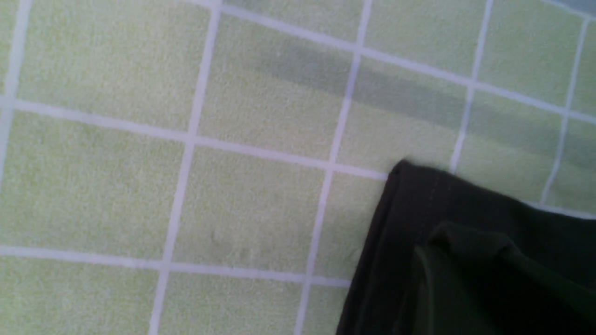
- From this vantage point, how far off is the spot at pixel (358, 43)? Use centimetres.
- ~14.1 cm
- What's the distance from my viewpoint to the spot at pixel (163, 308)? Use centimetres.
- ~13.1 cm
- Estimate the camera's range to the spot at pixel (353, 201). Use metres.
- ~0.148 m
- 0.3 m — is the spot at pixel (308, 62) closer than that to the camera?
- yep
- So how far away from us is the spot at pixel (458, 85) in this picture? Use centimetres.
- ~15.6 cm
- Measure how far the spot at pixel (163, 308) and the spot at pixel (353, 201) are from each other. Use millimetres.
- ~71 mm
